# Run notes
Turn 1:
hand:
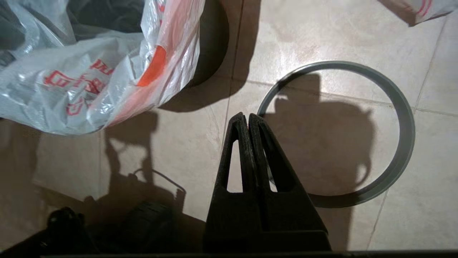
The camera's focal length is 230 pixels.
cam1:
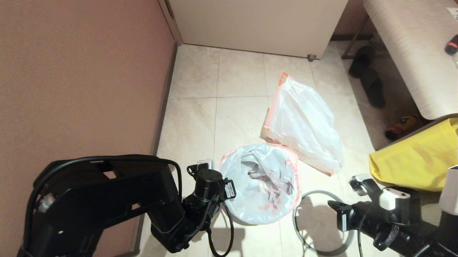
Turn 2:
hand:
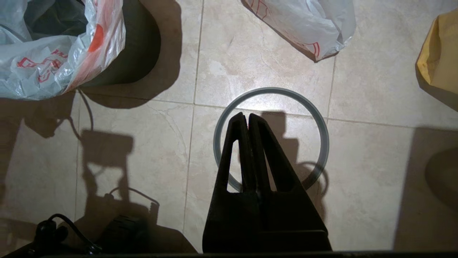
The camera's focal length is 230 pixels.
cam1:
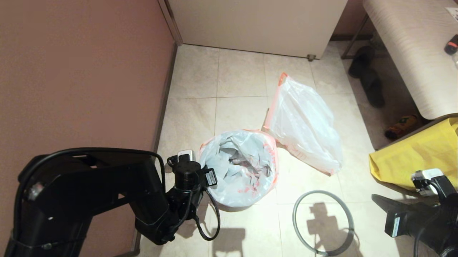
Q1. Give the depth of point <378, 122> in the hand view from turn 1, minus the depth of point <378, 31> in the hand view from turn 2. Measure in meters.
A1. -0.096 m

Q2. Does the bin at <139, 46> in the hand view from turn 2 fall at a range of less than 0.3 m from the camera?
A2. No

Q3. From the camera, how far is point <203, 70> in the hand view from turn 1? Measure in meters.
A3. 0.405 m

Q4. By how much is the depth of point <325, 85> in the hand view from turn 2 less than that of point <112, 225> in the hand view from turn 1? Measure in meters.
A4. 0.106 m

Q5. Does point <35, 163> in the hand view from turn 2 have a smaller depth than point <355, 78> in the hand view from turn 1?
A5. No

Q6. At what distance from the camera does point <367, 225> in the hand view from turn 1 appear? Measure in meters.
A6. 0.417 m

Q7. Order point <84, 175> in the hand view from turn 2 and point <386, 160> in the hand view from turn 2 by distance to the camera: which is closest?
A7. Point <386, 160> in the hand view from turn 2

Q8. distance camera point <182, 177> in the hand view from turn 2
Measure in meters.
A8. 0.568 m

